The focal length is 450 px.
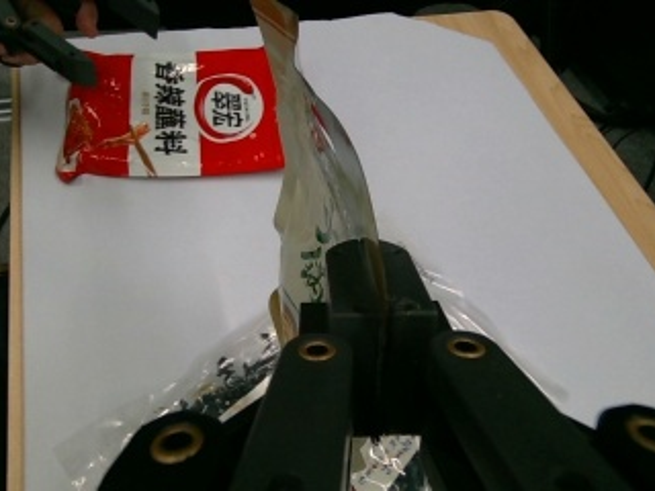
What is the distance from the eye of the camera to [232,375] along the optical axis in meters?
0.29

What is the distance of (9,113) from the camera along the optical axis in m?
1.18

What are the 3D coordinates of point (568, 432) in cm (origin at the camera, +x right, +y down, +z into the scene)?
(2.9, 2.2, 5.3)

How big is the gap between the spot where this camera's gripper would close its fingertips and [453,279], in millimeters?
271

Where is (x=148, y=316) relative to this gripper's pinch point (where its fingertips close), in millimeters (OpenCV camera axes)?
(-137, 44, 206)

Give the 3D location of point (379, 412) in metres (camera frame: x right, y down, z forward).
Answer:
(0.009, 0.030, 0.080)

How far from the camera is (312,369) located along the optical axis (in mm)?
65

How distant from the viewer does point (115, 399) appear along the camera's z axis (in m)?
0.29

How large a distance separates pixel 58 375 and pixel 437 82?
438 millimetres

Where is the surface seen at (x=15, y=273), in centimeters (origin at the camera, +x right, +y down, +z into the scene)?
(-23.1, 2.0, 32.6)

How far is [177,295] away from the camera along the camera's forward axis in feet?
1.08

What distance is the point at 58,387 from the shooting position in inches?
11.35

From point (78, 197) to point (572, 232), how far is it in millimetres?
428

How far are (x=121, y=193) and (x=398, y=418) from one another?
345 mm

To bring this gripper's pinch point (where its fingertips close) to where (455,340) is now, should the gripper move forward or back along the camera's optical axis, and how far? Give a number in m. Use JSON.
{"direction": "back", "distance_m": 0.040}

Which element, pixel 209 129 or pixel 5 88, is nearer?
pixel 209 129

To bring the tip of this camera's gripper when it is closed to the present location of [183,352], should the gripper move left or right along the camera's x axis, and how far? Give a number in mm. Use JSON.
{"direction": "left", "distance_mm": 109}

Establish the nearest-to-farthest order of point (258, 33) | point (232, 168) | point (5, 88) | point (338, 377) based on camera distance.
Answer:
point (338, 377)
point (232, 168)
point (258, 33)
point (5, 88)

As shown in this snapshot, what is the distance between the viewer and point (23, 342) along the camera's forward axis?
300 millimetres

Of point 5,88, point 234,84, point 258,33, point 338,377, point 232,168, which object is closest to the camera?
point 338,377

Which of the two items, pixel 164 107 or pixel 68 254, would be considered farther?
pixel 164 107

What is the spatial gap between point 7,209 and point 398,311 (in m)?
1.24

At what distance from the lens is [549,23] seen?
1356 mm

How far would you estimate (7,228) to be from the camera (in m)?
1.03

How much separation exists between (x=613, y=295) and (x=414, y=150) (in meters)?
0.21

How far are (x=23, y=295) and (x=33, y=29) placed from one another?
0.18m

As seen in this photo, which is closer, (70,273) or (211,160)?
(70,273)
